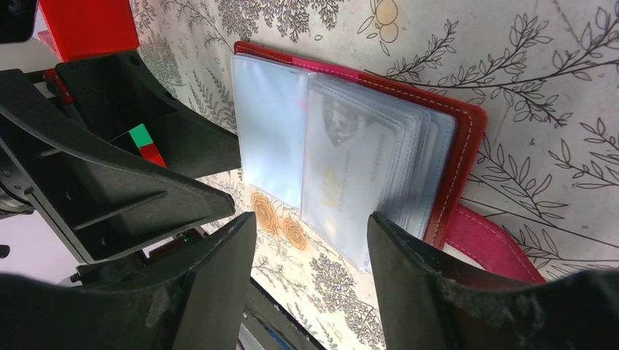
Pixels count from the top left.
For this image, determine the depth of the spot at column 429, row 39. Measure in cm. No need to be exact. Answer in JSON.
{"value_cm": 12}
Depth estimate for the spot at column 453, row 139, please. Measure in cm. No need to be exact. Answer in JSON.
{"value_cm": 12}
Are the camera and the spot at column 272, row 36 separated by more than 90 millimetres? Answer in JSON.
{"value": true}
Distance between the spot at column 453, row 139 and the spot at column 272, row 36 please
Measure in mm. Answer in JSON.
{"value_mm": 118}
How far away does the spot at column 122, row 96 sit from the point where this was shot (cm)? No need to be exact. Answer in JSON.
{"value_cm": 22}
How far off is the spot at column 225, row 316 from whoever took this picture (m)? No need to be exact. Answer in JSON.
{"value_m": 0.10}
